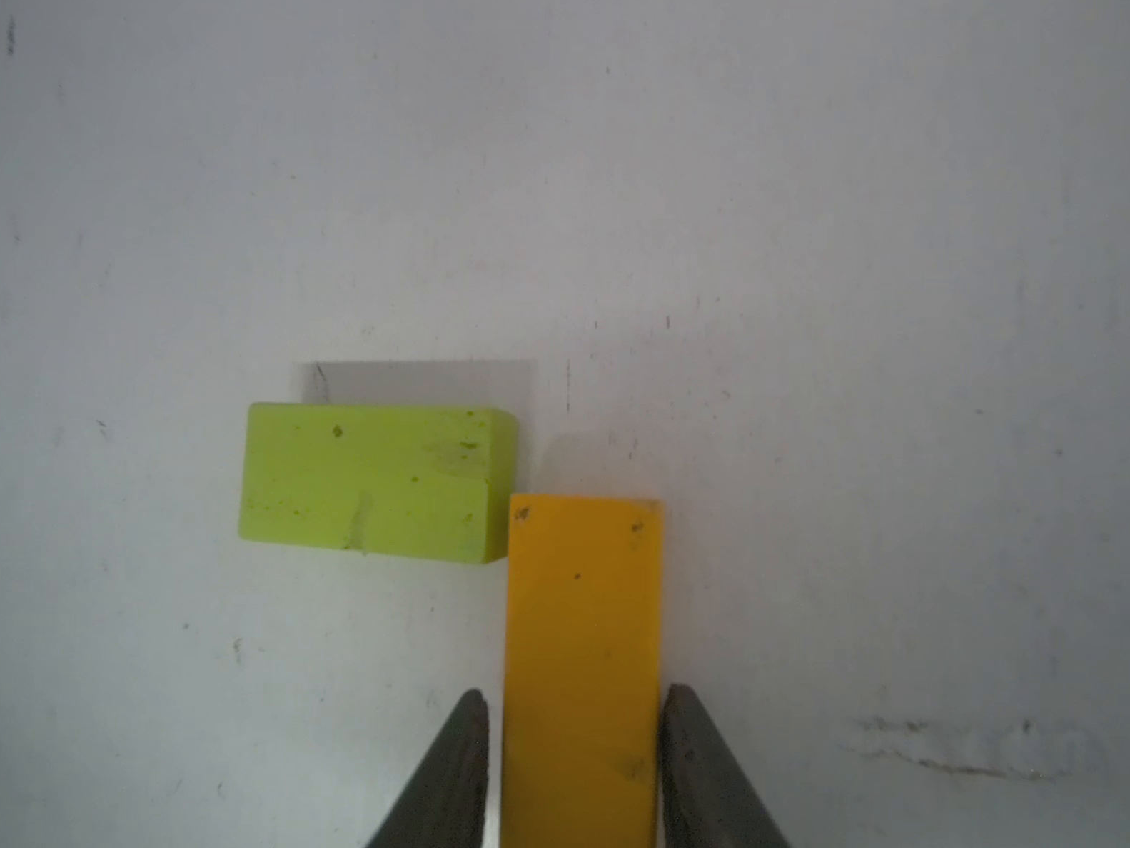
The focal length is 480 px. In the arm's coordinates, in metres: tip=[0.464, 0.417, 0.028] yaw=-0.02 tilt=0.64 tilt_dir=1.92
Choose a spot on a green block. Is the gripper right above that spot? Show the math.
Green block: at (375, 483)
Spot straight below the gripper: (566, 719)
Error right in the image ≈ -0.035 m
Error up in the image ≈ 0.043 m
Image right, in the arm's axes = (cos(yaw), sin(yaw)) = (cos(-0.02), sin(-0.02)) = (1.000, -0.020)
Image up, in the arm's axes = (-sin(yaw), cos(yaw)) = (0.020, 1.000)
Move = error right × image right + error up × image up = -0.035 × (1.000, -0.020) + 0.043 × (0.020, 1.000) = (-0.034, 0.044) m
New position = tip + move = (0.464, 0.417) + (-0.034, 0.044) = (0.430, 0.461) m
Length of the move = √((-0.034)² + 0.044²) = 0.056 m
Lined up (within 0.02 m)? 0.056 ≥ 0.02, so no
